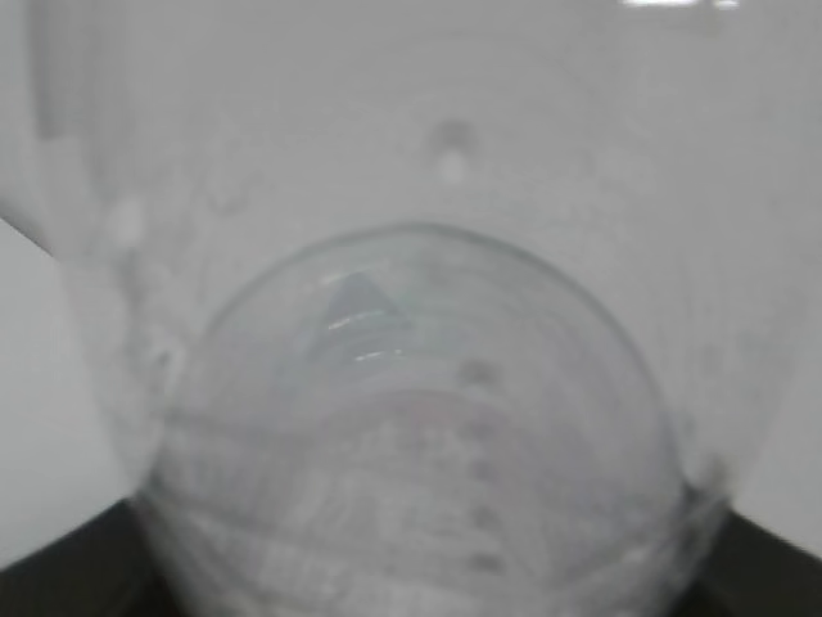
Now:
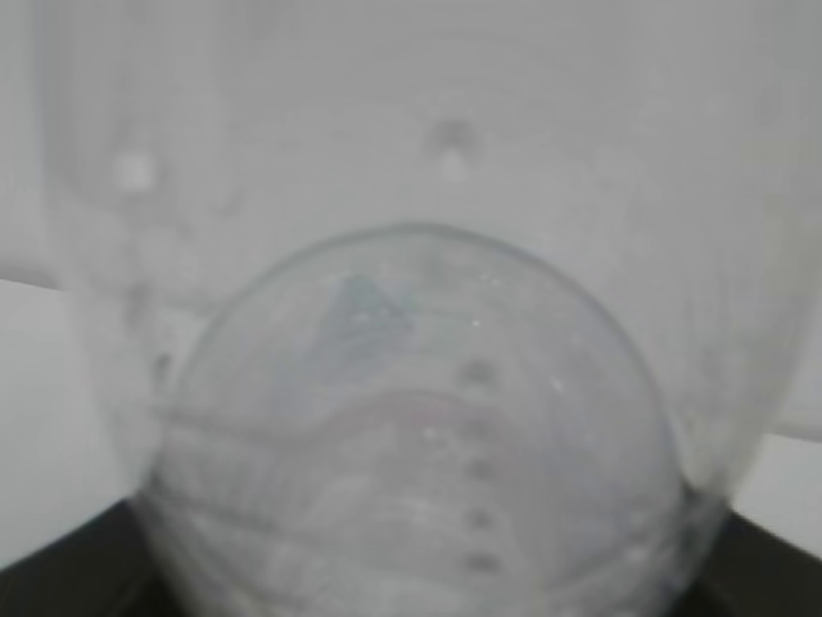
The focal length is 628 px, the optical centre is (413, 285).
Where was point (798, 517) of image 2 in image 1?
out of view
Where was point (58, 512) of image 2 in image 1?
out of view
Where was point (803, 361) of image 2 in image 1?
out of view
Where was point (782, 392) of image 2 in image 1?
out of view
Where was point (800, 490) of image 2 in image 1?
out of view
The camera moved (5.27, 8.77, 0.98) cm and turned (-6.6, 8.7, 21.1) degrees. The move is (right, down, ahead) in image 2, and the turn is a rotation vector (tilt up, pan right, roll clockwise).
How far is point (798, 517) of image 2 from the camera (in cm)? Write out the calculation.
In image 1: out of view, so can't triangulate
Depth ~ 36.9 cm
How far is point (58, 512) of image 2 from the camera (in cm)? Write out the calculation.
In image 1: out of view, so can't triangulate
Depth ~ 35.6 cm
